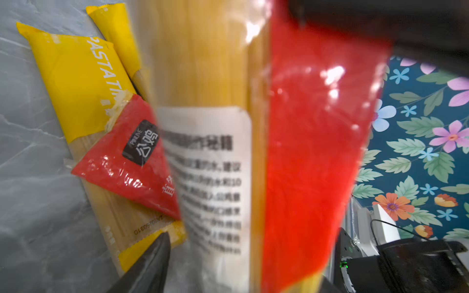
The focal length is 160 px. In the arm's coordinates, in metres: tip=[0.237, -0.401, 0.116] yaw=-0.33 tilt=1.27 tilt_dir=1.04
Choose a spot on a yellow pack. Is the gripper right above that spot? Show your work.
Yellow pack: pixel (85, 77)
Where the gripper would land: (164, 270)
Gap right in the image ≈ -0.139 m
Gap up in the image ≈ 0.152 m
Image right, in the arm's axes = (cos(yaw), sin(yaw)) = (cos(-0.33), sin(-0.33)) = (0.946, -0.324)
Image up, in the arm's axes = (-sin(yaw), cos(yaw)) = (0.324, 0.946)
Move = gap right · image right + gap up · image up = -0.139 · (0.946, -0.324) + 0.152 · (0.324, 0.946) = (-0.082, 0.189) m
Target = tip + move = (0.237, -0.401) + (-0.082, 0.189) = (0.155, -0.212) m
Distance to move = √((-0.082)² + 0.189²) = 0.206 m
Lined up (within 0.02 m)? 0.206 ≥ 0.02, so no
